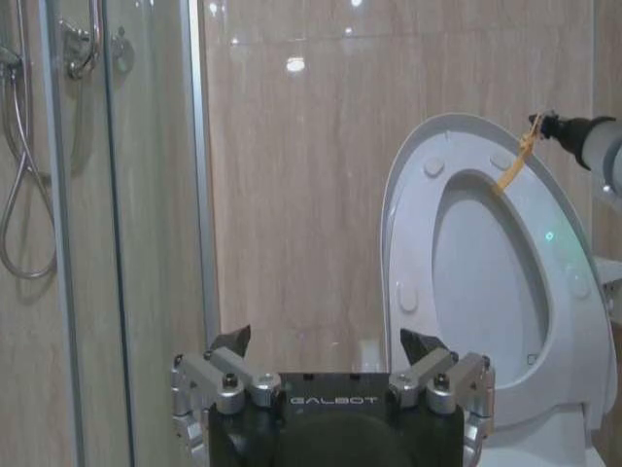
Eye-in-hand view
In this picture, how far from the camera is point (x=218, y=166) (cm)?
88.8 cm
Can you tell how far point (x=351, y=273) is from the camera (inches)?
34.3 in
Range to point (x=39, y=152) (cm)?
85.7 cm
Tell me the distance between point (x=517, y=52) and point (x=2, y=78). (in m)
1.380 m
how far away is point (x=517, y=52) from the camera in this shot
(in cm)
85.1 cm
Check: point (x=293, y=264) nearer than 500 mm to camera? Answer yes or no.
no
